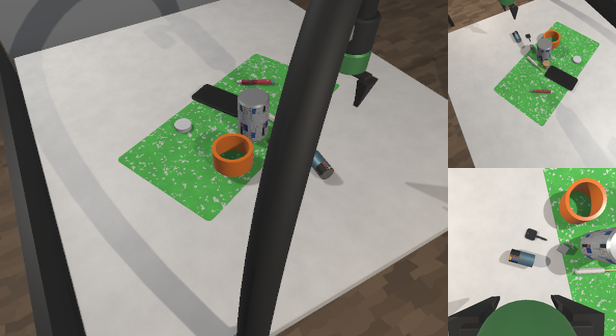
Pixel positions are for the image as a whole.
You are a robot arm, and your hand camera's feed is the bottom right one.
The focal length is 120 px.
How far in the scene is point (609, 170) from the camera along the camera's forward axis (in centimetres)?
32.7

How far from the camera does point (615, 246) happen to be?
0.739ft

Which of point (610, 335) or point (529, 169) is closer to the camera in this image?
point (529, 169)

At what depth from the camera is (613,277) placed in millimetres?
345

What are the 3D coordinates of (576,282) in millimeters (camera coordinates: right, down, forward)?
(120, 84, 339)

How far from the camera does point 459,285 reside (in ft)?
1.05

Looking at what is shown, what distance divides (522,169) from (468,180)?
143 millimetres

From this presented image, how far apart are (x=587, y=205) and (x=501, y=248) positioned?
9.84 inches

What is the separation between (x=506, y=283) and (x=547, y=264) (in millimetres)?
125

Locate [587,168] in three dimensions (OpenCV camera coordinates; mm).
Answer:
(141, -215, 323)

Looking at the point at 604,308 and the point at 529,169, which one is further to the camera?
the point at 604,308

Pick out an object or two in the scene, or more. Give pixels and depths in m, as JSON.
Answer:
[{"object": "key", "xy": [532, 235], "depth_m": 0.321}, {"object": "screwdriver", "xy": [592, 270], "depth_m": 0.325}, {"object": "cube", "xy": [563, 249], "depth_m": 0.310}, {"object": "battery", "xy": [521, 257], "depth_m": 0.293}, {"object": "can", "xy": [611, 245], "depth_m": 0.225}]

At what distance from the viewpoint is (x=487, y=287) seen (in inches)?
12.78

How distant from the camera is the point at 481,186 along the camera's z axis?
30.8 centimetres

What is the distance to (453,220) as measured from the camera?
0.31m

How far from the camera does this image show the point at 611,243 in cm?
22.4

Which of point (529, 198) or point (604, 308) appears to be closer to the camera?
point (529, 198)

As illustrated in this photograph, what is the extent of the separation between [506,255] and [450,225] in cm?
16.4
